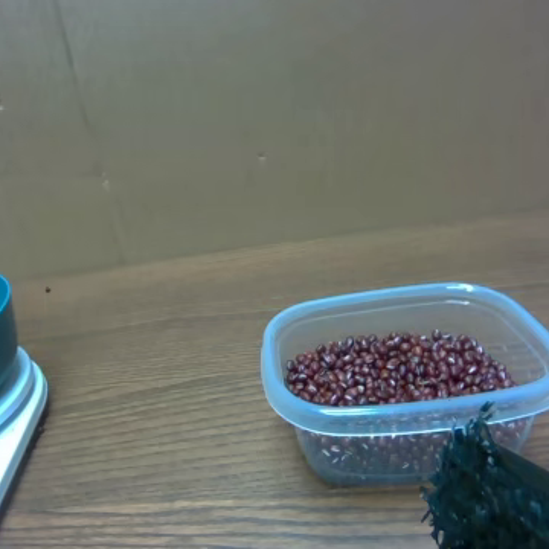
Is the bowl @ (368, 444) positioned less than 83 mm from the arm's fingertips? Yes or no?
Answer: No.
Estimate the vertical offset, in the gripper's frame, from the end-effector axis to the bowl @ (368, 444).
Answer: Down: 116 mm.
